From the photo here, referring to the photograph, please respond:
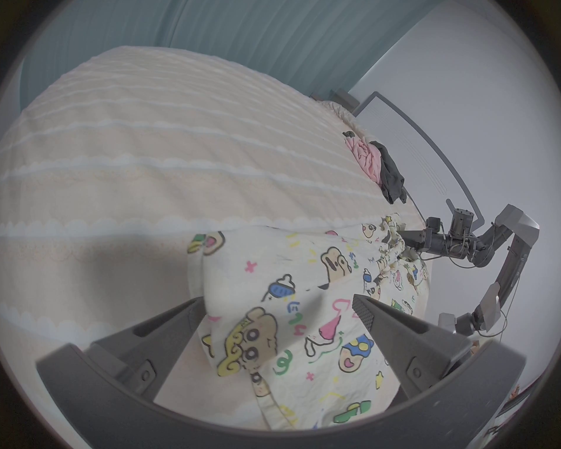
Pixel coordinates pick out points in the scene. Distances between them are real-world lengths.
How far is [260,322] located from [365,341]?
13.1 centimetres

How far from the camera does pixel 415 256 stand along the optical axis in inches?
12.51

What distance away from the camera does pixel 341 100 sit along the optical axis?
1277 mm

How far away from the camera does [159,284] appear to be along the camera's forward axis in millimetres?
85

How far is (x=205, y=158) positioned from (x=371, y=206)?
0.393 m

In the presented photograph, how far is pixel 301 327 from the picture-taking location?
10.2 centimetres

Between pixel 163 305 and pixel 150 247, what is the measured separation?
0.044 metres

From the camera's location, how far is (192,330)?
0.068 m

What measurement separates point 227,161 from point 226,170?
1.8 cm

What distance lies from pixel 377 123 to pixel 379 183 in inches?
43.84

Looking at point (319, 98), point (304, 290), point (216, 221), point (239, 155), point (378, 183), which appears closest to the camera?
point (304, 290)

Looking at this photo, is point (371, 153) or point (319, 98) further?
point (319, 98)

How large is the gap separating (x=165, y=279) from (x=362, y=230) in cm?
29.1

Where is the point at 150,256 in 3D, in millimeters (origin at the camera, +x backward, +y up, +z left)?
(-90, -23, 96)

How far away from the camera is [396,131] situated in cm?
102.1

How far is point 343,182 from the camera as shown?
13.38 inches

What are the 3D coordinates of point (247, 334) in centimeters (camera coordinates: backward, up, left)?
(-8.3, -7.1, 2.1)

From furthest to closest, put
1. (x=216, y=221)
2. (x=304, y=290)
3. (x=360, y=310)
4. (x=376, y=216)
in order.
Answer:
(x=376, y=216), (x=216, y=221), (x=304, y=290), (x=360, y=310)

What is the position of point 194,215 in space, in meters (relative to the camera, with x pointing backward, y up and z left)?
(-0.124, 0.008, 0.076)

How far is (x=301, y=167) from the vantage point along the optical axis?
0.878 ft

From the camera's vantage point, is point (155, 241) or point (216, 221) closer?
point (155, 241)

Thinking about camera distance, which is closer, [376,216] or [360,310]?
[360,310]

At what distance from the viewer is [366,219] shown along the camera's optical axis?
30.6 cm
